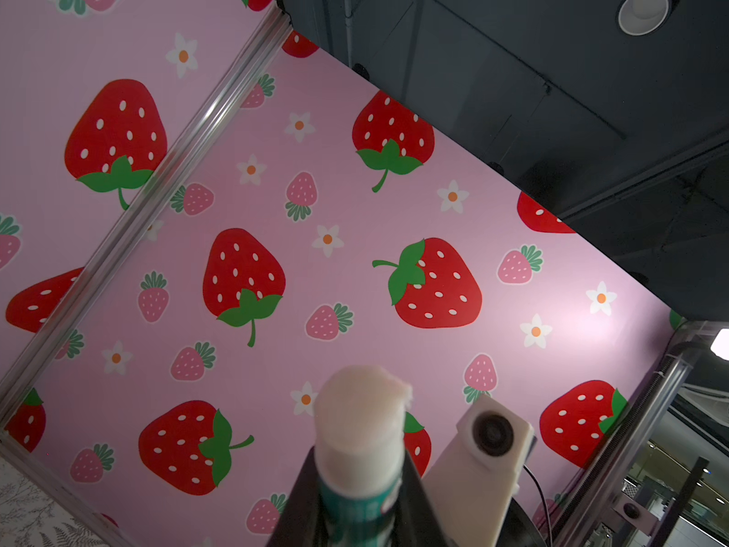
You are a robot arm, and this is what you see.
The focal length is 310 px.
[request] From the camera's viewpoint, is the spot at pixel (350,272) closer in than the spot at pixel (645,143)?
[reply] Yep.
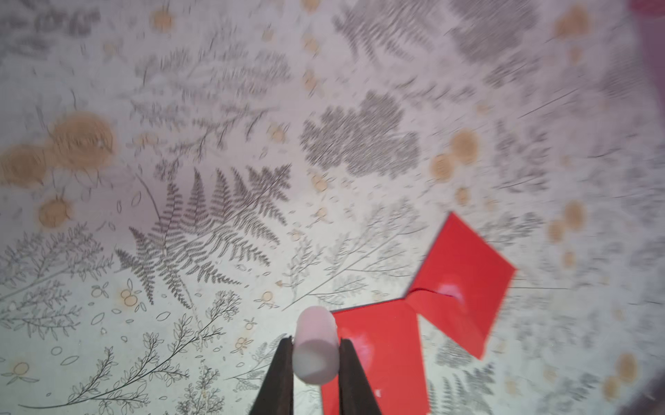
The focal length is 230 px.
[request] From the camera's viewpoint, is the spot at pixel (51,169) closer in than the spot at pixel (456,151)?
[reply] Yep.
